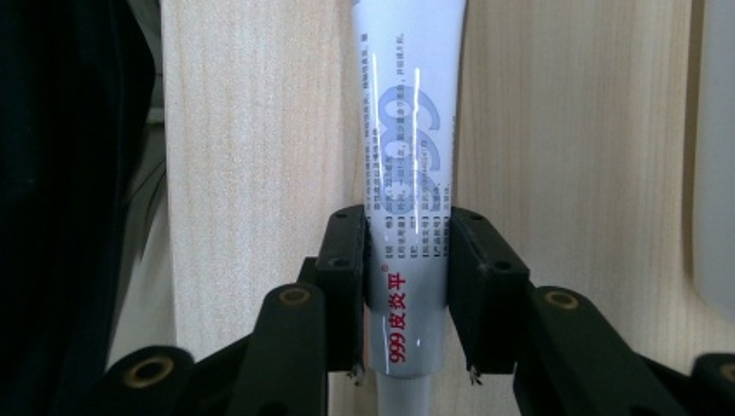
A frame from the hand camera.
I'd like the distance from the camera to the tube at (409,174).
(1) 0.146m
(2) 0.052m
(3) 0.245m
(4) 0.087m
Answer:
(4) 0.087m
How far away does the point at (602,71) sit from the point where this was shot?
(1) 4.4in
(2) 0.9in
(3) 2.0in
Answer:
(1) 4.4in
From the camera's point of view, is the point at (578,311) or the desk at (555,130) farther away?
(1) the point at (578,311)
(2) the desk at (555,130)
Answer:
(2) the desk at (555,130)
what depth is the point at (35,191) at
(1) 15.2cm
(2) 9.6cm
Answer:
(1) 15.2cm
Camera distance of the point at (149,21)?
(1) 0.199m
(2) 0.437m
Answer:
(1) 0.199m
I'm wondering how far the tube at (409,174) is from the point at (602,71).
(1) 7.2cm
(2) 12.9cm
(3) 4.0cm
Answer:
(1) 7.2cm
